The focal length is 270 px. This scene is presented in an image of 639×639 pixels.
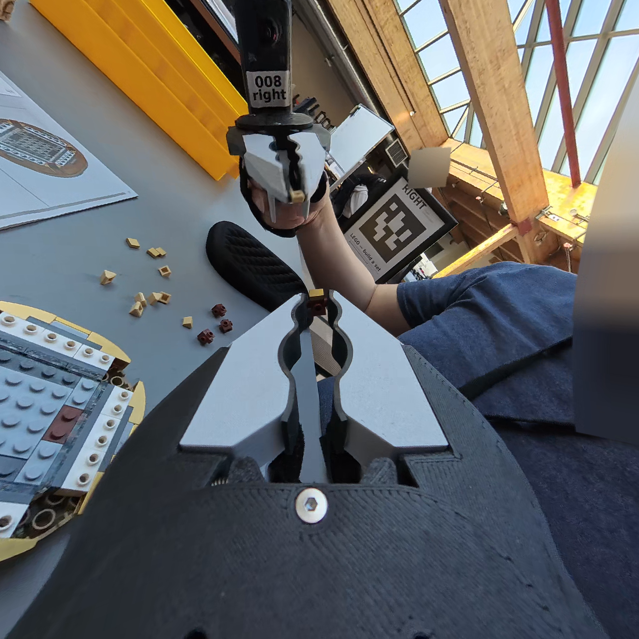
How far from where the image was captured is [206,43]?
126.5cm

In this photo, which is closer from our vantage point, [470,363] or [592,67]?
[470,363]

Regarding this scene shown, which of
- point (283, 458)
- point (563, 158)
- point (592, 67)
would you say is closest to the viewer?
point (283, 458)

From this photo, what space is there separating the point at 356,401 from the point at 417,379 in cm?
2.1

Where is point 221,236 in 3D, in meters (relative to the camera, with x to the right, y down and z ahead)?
(-0.121, -0.102, 0.329)

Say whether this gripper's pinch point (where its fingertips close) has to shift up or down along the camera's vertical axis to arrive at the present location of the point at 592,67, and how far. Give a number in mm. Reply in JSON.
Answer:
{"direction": "up", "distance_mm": 3832}

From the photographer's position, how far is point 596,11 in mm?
3849

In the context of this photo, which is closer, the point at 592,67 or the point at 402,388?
the point at 402,388

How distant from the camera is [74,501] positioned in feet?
0.375

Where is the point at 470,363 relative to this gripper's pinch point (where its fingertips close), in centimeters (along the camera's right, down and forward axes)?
(15.6, 5.9, 12.4)

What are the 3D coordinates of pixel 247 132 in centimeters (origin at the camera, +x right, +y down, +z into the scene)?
(-6.4, -16.7, 23.9)

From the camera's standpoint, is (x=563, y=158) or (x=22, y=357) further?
(x=563, y=158)

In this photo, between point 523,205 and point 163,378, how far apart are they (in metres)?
6.310

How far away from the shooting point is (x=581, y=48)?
4124 millimetres

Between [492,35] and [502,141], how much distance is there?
131.9cm

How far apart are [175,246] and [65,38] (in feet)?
1.090

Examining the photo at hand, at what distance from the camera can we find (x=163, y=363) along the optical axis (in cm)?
19.2

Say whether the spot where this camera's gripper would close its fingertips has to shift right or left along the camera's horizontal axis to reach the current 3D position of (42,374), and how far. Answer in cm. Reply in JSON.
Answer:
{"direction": "left", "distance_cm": 12.6}

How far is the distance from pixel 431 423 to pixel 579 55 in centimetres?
706.4

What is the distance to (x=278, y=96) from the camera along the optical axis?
0.263m

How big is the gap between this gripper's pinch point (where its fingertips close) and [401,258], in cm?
75.2

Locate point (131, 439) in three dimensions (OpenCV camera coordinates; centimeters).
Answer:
(-4.6, 3.0, 6.6)

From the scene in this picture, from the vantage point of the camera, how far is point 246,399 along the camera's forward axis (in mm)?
76

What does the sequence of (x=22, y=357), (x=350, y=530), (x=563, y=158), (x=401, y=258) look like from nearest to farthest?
(x=350, y=530) → (x=22, y=357) → (x=401, y=258) → (x=563, y=158)

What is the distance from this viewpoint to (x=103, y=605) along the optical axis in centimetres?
4.0

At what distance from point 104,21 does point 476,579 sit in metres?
0.578

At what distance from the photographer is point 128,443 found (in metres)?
0.065
